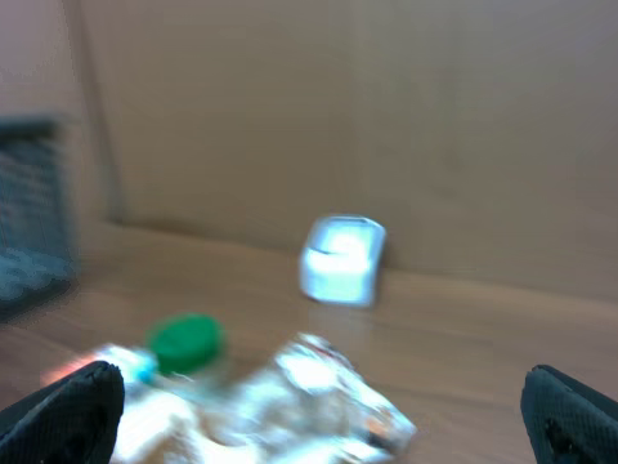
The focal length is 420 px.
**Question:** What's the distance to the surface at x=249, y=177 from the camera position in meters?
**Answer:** ~0.800 meters

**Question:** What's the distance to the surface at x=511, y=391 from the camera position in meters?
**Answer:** ~0.396 meters

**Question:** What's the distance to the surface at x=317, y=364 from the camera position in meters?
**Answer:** ~0.389 meters

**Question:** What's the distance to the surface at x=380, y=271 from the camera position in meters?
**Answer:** ~0.682 meters

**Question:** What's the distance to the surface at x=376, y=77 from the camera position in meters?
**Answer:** ~0.609 meters

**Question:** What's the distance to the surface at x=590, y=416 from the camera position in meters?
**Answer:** ~0.069 meters

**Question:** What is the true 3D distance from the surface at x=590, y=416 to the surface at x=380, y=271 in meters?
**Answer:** ~0.618 meters

